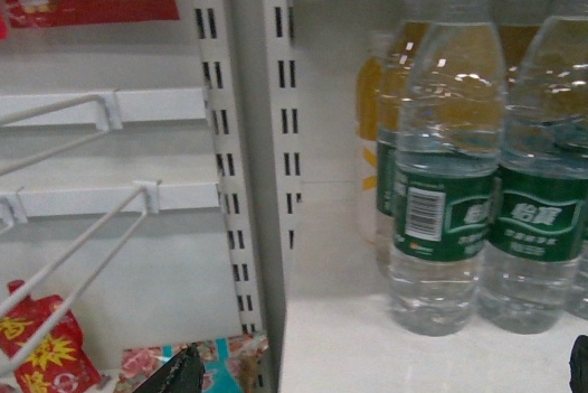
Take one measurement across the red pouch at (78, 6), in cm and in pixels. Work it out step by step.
Real span ≈ 14.9 cm
Edge pixels: (7, 6), (176, 6)
Span in pixels = 176 − 7 = 169 px
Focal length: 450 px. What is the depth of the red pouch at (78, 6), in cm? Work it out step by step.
Depth = focal length × real span / span in pixels = 450 × 14.9 / 169 = 39.7 cm
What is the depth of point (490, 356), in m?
0.303
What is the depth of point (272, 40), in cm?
45.8
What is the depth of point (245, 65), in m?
0.493
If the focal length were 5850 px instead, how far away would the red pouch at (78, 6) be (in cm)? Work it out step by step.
Depth = focal length × real span / span in pixels = 5850 × 14.9 / 169 = 515.8 cm
